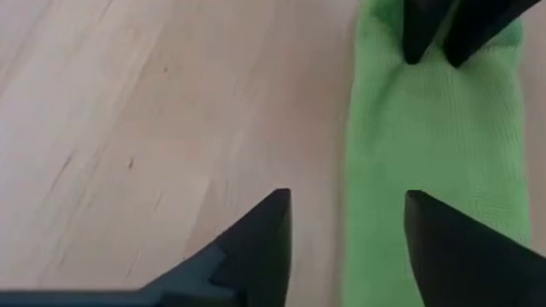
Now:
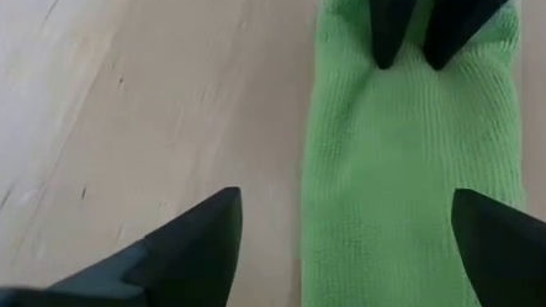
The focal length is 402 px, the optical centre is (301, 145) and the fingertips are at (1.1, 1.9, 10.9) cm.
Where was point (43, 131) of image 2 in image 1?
[98, 109]
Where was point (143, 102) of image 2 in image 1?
[184, 90]
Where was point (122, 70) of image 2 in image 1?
[167, 61]
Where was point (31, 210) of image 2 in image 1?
[87, 177]
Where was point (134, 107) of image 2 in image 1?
[176, 94]
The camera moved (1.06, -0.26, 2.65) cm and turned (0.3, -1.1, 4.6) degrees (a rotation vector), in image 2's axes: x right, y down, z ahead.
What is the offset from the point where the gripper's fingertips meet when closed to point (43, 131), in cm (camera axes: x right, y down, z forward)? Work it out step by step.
In image 1: (98, 109)
Lens distortion: small
Without the rotation = (98, 109) rotated by (-0.3, 1.1, -4.6) degrees = (106, 127)
Parallax in x = 106 - 43 = 63 px
Pixels from centre = 106 - 301 = -195 px
Depth = (focal length × move right - pixels from centre × move ahead) / parallax = (402 × 1.06 - (-195) × 2.65) / 63 = (426.12 - (-516.75)) / 63 = 942.87 / 63 = 15.0 cm
Right of the camera = (x - centre x) × depth / focal length = (43 - 301) × 15.0 / 402 = -9.6 cm
Down from the camera = (y - centre y) × depth / focal length = (131 - 145) × 15.0 / 402 = -0.5 cm
Offset = (right, down, depth) - fingertips = (-9.6, -0.5, 15.0) - (1.1, 1.9, 10.9) = (-10.7, -2.4, 4.1) cm
If I closed now, would that point be between the fingertips? no
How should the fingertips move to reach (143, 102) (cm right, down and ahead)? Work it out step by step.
In image 1: (184, 90)
Lens distortion: small
Without the rotation = (184, 90) rotated by (-0.3, 1.1, -4.6) degrees = (188, 102)
Parallax in x = 188 - 143 = 45 px
Pixels from centre = 188 - 301 = -113 px
Depth = (focal length × move right - pixels from centre × move ahead) / parallax = (402 × 1.06 - (-113) × 2.65) / 45 = (426.12 - (-299.45)) / 45 = 725.57 / 45 = 16.1 cm
Right of the camera = (x - centre x) × depth / focal length = (143 - 301) × 16.1 / 402 = -6.3 cm
Down from the camera = (y - centre y) × depth / focal length = (102 - 145) × 16.1 / 402 = -1.7 cm
Offset = (right, down, depth) - fingertips = (-6.3, -1.7, 16.1) - (1.1, 1.9, 10.9) = (-7.4, -3.6, 5.2) cm
If I closed now, would that point be between the fingertips? no
